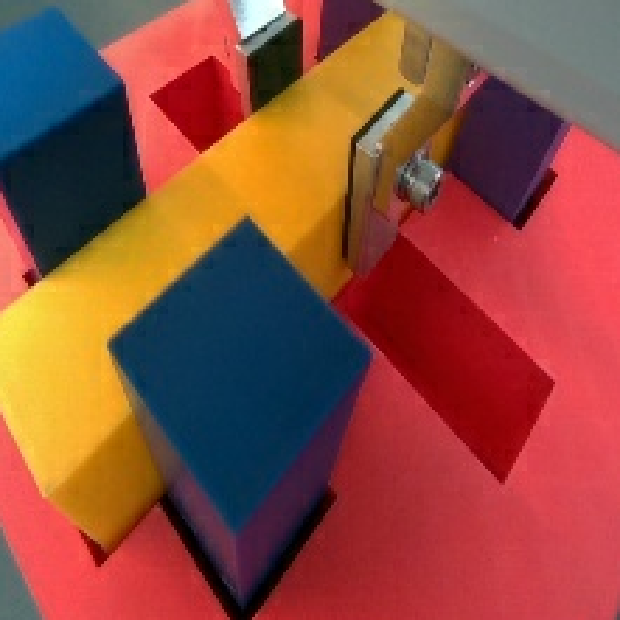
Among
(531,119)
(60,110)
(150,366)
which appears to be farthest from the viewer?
(531,119)

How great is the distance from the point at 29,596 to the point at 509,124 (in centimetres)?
20.0

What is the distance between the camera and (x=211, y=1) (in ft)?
0.677

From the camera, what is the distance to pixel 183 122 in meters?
0.196

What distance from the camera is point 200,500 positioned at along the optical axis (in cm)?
6.6

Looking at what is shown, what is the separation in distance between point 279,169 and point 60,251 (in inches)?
2.29

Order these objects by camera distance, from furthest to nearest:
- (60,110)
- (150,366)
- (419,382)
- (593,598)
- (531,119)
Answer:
1. (419,382)
2. (531,119)
3. (593,598)
4. (60,110)
5. (150,366)

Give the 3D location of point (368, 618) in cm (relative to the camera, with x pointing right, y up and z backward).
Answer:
(1.4, -5.4, -10.4)

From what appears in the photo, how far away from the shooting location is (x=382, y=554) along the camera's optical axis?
0.110 metres

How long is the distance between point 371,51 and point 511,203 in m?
0.065

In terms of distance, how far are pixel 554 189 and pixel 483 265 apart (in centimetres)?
4.7

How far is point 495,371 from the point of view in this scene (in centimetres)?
15.3

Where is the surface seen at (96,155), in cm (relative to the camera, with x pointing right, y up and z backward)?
(-4.8, 2.6, -9.5)

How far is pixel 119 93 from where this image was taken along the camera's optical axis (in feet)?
0.301

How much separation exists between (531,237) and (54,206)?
153 mm

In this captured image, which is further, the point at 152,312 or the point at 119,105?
the point at 119,105

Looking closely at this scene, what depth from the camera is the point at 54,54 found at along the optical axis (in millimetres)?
93

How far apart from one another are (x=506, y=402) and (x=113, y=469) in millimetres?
128

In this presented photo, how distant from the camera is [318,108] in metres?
0.135

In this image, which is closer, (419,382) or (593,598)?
(593,598)

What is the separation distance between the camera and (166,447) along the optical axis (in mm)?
68

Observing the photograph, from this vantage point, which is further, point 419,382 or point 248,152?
point 419,382

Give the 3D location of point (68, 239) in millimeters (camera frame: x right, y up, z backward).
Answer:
(-58, 13, -101)
